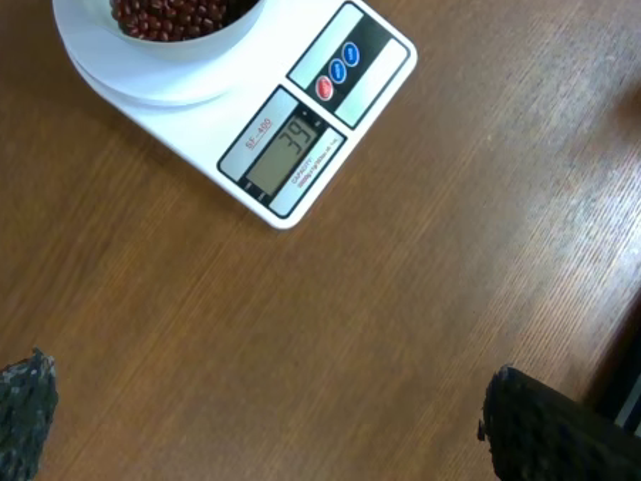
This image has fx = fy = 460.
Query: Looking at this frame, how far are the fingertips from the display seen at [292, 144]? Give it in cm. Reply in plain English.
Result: Roughly 21.6 centimeters.
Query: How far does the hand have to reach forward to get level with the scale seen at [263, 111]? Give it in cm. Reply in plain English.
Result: About 22.3 centimeters, forward only.
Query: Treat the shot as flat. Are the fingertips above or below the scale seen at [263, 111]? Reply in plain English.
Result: In the shot, the fingertips are below the scale seen at [263, 111].
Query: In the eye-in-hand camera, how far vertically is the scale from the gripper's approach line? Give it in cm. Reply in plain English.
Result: That's 0.9 centimeters up, gripper frame.
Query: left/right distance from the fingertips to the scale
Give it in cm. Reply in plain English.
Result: For the scale: 0.9 centimeters to the left.
